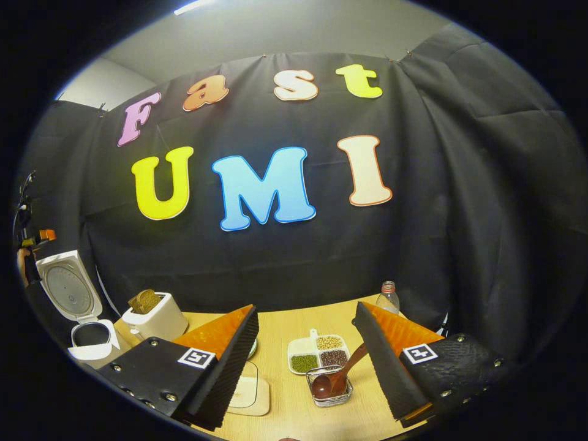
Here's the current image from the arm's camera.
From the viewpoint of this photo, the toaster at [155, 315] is 0.400 metres away.
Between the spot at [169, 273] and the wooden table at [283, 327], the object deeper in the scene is the spot at [169, 273].
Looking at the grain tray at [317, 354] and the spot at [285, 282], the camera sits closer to the grain tray at [317, 354].
